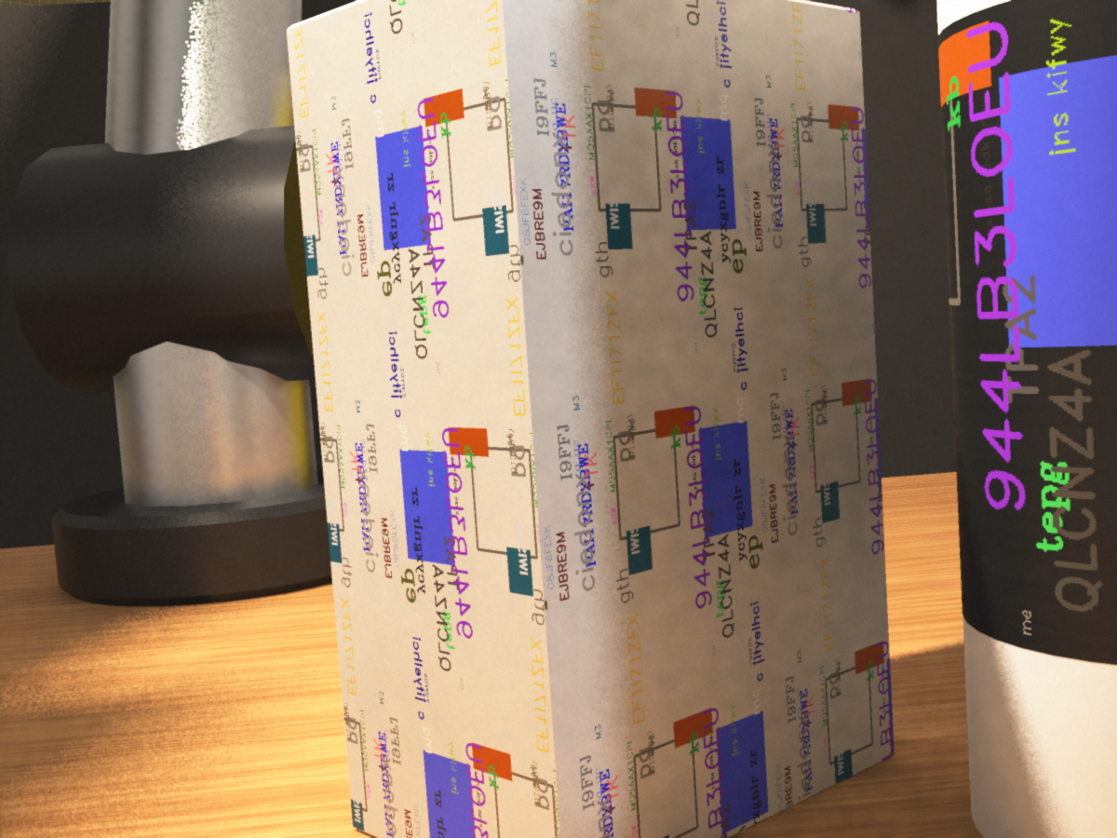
what is distance of the spot at x=658, y=310 to the camera
Roughly is fine.
Answer:
24cm
Does the spot at x=718, y=468 or the spot at x=908, y=714 sit farther from the camera?
Answer:
the spot at x=908, y=714
Range to the spot at x=1062, y=774? Roughly is fine.
Answer:
23cm
What's the range from the camera to the spot at x=961, y=60? Roughly is fine.
Answer:
23cm
How much distance lies between the spot at x=1062, y=774 and the box at x=595, y=410, point to point? Roughly is fine.
Answer:
10cm
From the viewpoint of this shot, is the spot at x=966, y=273 under 20cm away? Return a boolean.
Answer:
false
